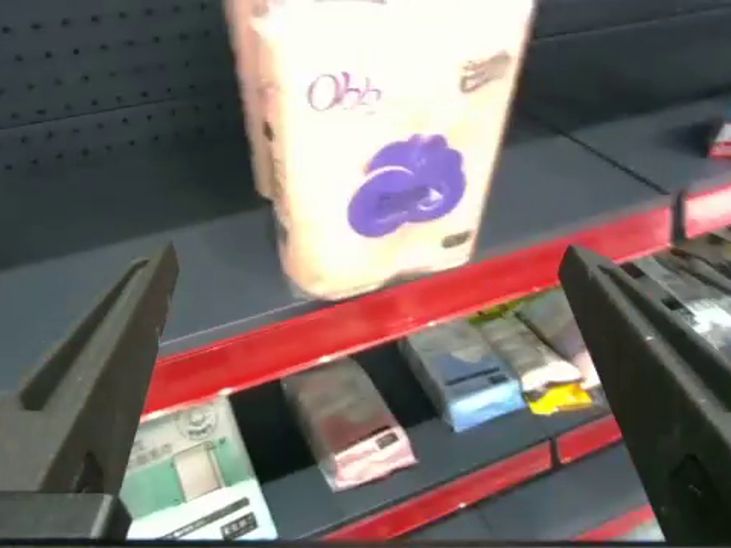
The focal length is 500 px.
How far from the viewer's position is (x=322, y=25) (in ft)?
0.774

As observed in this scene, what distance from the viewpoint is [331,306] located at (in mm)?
357

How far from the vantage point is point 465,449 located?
0.695 m

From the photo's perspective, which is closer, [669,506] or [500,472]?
[669,506]

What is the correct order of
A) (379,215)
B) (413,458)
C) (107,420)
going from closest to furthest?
(107,420) < (379,215) < (413,458)

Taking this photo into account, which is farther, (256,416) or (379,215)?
(256,416)

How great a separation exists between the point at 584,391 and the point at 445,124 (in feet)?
1.970

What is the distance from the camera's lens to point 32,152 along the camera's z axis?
18.14 inches

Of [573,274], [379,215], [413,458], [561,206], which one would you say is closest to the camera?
[573,274]

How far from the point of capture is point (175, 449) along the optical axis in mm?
571

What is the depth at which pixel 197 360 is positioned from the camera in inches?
12.69

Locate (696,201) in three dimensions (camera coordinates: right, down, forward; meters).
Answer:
(0.295, -0.065, 0.470)

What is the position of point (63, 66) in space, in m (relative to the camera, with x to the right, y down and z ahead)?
(-0.272, -0.187, 0.437)

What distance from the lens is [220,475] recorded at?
575 mm

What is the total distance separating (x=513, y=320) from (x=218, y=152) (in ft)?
1.750

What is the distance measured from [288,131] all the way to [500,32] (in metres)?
0.129

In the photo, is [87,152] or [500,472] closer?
[87,152]

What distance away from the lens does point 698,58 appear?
74.0 centimetres

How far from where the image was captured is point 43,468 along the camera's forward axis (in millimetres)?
68

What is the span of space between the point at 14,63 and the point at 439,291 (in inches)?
16.34

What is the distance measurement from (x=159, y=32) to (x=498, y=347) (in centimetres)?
61.1

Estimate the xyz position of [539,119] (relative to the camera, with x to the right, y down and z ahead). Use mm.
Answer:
(184, -165, 551)
